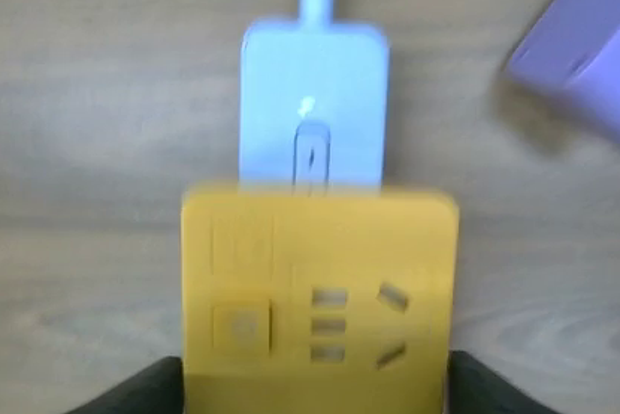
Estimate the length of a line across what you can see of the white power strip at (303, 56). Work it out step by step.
Physical span ≈ 4.5 cm
Opposite edges: (239, 56), (389, 58)
Span in pixels = sqrt((389 - 239)^2 + (58 - 56)^2) = 150 px
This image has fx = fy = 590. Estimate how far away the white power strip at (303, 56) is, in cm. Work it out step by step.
Distance from the camera = focal length * physical span / span in pixels = 590 * 4.5 / 150 = 17.7 cm
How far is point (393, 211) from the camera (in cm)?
12.7
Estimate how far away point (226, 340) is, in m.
0.131
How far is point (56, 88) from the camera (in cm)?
21.0
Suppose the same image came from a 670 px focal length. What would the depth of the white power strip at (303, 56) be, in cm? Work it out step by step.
Distance from the camera = focal length * physical span / span in pixels = 670 * 4.5 / 150 = 20.1 cm
